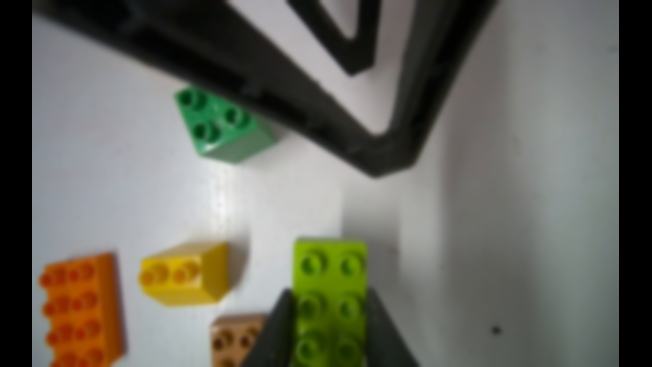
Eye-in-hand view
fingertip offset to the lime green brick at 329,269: 1 mm to the right, 21 mm up, 3 mm back
